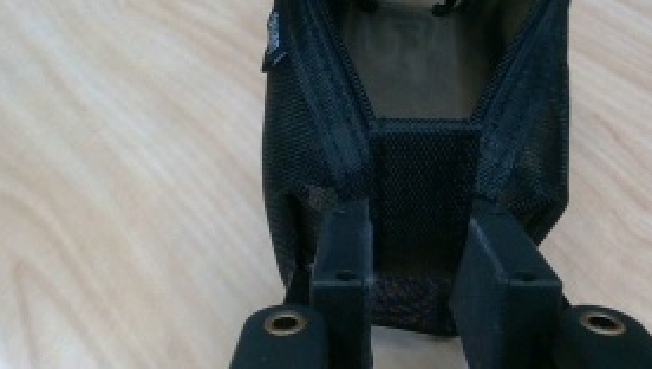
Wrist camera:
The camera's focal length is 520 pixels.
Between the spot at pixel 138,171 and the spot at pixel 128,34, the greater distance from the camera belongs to the spot at pixel 128,34.
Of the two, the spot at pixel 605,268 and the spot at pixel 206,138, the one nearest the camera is the spot at pixel 605,268.
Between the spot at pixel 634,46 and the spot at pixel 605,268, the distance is 6.2 inches.
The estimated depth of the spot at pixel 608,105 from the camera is 9.2 inches.
